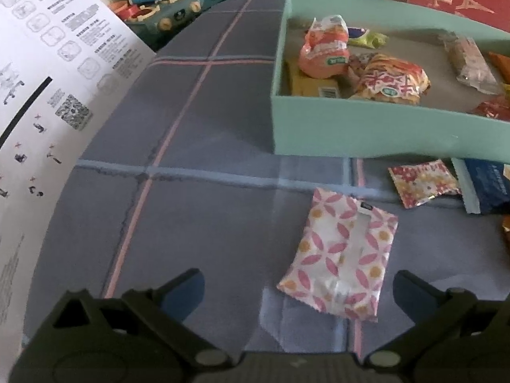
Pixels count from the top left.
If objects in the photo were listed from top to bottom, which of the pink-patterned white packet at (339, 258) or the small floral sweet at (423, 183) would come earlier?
the small floral sweet
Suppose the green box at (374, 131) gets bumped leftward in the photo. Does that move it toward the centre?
yes
